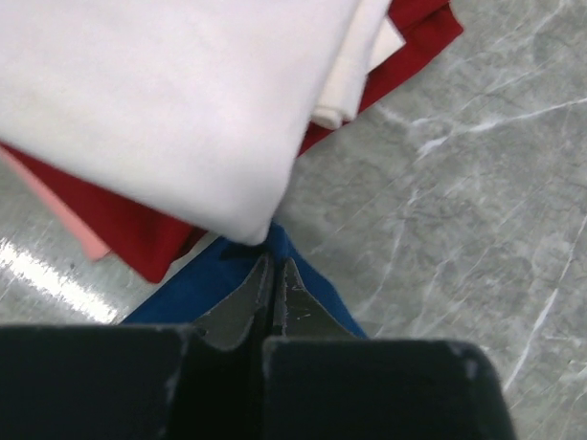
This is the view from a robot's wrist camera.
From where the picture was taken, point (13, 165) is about 16.8 centimeters away.
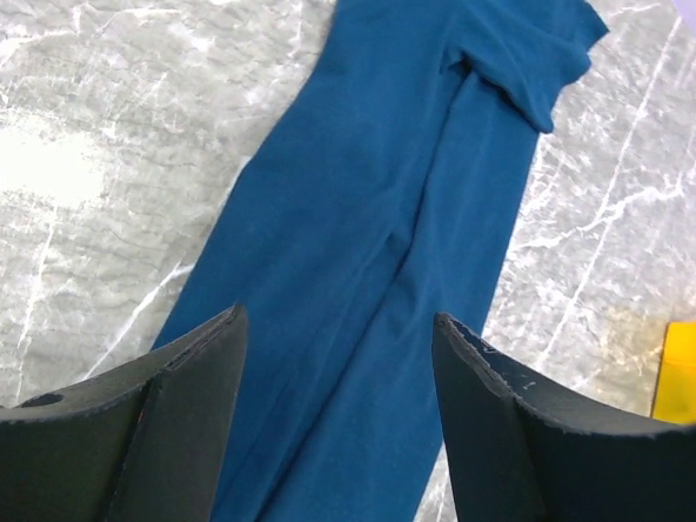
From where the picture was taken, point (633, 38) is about 48.3 centimeters away.
